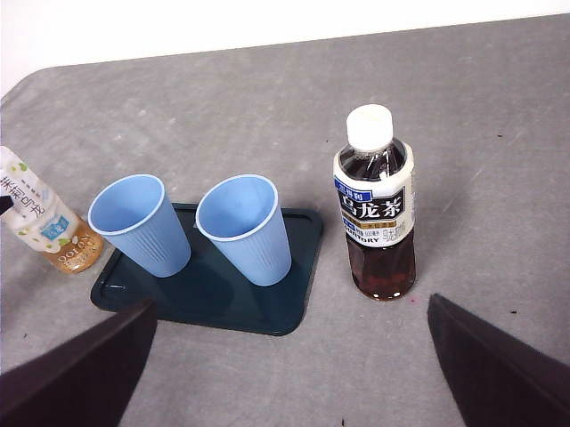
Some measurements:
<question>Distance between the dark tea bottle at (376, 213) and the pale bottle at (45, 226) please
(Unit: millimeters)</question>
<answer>about 368 millimetres</answer>
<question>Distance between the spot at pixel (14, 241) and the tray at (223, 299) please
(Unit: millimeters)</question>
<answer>about 361 millimetres</answer>
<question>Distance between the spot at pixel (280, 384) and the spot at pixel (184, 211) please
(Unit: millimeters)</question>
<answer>about 271 millimetres</answer>
